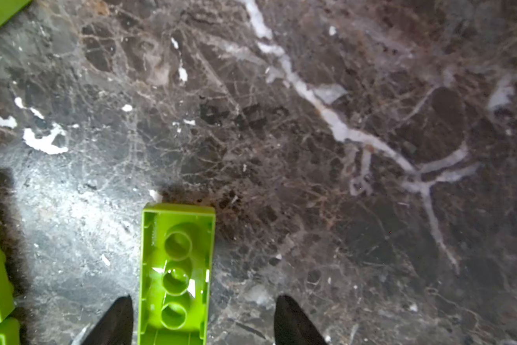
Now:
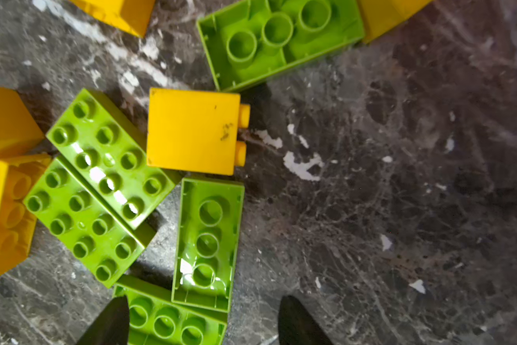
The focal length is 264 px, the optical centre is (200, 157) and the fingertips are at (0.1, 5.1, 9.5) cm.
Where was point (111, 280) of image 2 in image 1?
out of view
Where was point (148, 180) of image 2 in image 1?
out of view
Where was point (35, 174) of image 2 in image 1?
out of view
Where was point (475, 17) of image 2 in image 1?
out of view
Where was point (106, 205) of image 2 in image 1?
out of view
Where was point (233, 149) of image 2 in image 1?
out of view
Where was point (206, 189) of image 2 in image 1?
out of view
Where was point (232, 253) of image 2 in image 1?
out of view
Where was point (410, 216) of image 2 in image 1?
[170, 162]
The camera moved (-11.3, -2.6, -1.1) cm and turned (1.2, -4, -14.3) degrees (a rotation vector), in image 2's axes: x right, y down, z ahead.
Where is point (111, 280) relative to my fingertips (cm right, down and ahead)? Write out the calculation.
Match in image 1: out of view, so can't triangulate
Depth ~ 13.9 cm
Right of the camera ~ -4.7 cm
Down from the camera ~ 6.0 cm
From the fingertips = (right, down, depth) - fingertips = (-4.7, 6.0, 13.9) - (0.1, 5.1, 9.5) = (-4.8, 0.9, 4.4) cm
Is that point where the fingertips would close? no
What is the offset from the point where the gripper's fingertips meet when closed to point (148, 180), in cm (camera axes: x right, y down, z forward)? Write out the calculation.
Match in image 1: out of view, so can't triangulate
Depth ~ 12.9 cm
Right of the camera = (x - centre x) * depth / focal length = (148 - 200) * 12.9 / 264 = -2.5 cm
Down from the camera = (y - centre y) * depth / focal length = (180 - 157) * 12.9 / 264 = 1.1 cm
From the fingertips = (right, down, depth) - fingertips = (-2.5, 1.1, 12.9) - (0.1, 5.1, 9.5) = (-2.6, -4.0, 3.4) cm
Is that point where the fingertips would close? no
